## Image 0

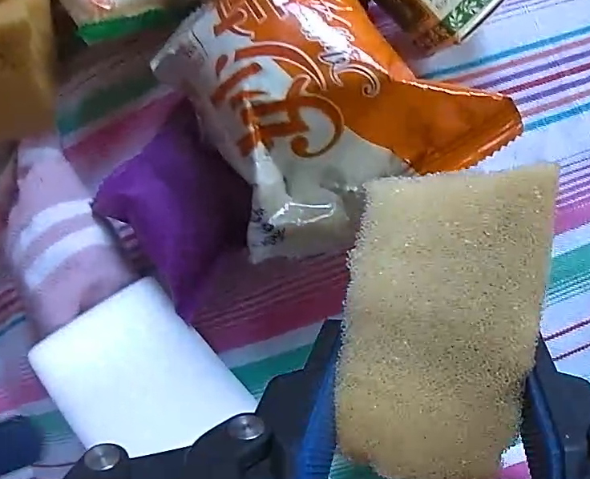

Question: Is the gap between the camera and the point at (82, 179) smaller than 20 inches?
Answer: Yes.

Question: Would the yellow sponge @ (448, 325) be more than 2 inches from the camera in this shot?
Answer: Yes.

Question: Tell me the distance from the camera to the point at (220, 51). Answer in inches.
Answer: 5.4 inches or so.

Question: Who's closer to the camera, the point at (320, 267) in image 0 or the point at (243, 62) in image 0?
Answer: The point at (243, 62) in image 0 is closer to the camera.

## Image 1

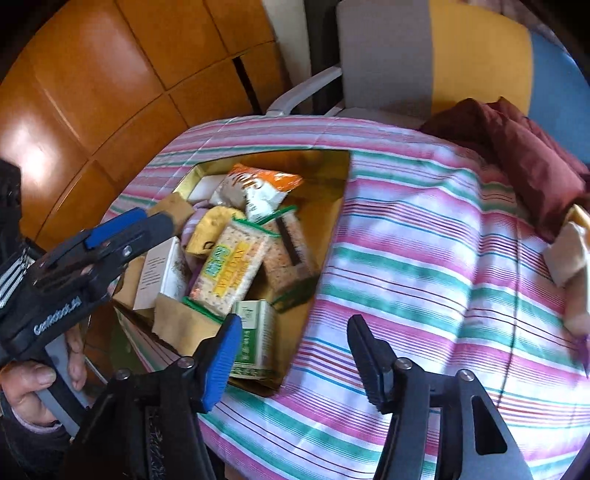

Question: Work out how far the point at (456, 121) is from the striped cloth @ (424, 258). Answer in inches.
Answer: They're about 12.1 inches apart.

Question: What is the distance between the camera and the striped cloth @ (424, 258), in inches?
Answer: The camera is 8.2 inches from the striped cloth @ (424, 258).

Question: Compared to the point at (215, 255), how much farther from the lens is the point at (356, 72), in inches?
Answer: That's about 16.9 inches.

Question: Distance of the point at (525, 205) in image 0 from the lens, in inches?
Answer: 3.6 inches.

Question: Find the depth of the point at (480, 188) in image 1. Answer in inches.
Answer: It's about 9.2 inches away.

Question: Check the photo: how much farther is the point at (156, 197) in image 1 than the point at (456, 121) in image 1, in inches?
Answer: Approximately 6.4 inches.

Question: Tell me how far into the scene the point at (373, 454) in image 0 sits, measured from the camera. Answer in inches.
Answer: It's 3.9 inches away.

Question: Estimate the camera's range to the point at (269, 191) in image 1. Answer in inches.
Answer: I'd say 10.6 inches.

